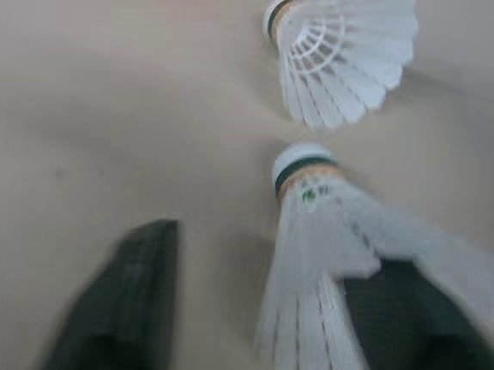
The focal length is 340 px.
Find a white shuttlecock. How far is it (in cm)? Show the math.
Location: (345, 44)
Edge pixels: (279, 60), (410, 60)
Span in the image = 410 - 279 = 131 px
Actual span ≈ 5.9 cm
Depth = focal length * actual span / span in the image = 340 * 5.9 / 131 = 15.3 cm
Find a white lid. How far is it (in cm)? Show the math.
Location: (301, 151)
Edge pixels: (272, 171), (324, 146)
Span in the image = sqrt((324 - 272)^2 + (171 - 146)^2) = 58 px
Actual span ≈ 2.3 cm
Depth = focal length * actual span / span in the image = 340 * 2.3 / 58 = 13.5 cm
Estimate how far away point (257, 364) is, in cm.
8.9
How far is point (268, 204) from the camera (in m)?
0.13
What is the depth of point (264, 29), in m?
0.18
